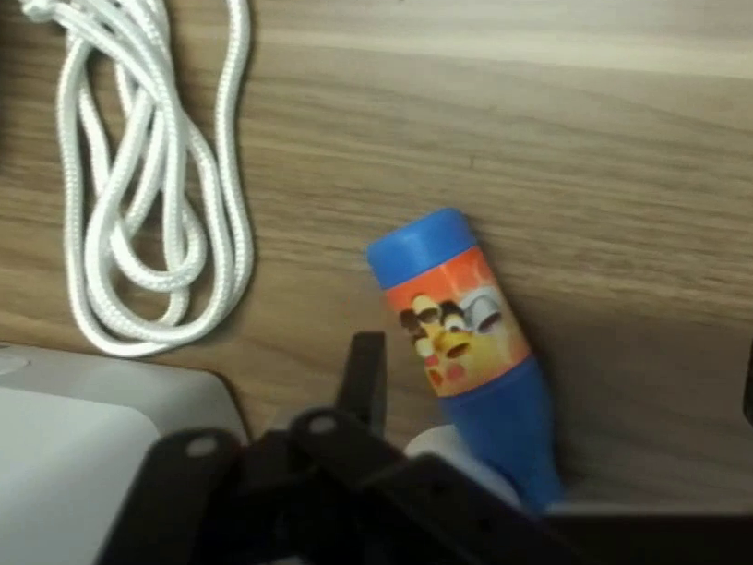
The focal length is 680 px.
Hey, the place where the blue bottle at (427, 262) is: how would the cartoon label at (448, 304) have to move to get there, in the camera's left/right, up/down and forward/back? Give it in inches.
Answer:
left by 0.2 inches, up by 0.5 inches, back by 0.1 inches
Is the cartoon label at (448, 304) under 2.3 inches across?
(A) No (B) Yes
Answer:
(B) Yes
